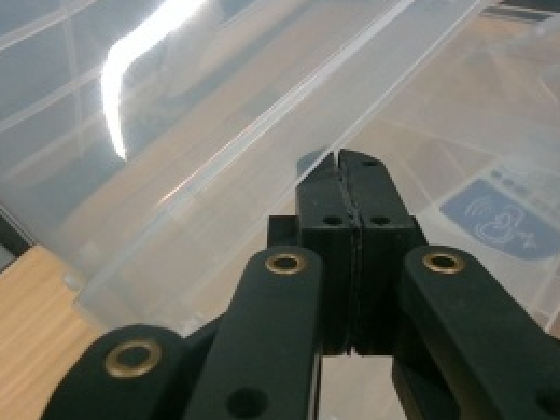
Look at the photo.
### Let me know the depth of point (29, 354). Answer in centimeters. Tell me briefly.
Estimated at 36.9 cm.

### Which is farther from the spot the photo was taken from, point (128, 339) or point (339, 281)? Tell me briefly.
point (339, 281)

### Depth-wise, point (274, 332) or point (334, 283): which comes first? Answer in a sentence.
Point (274, 332) is nearer.

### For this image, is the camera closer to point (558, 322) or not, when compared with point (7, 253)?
yes

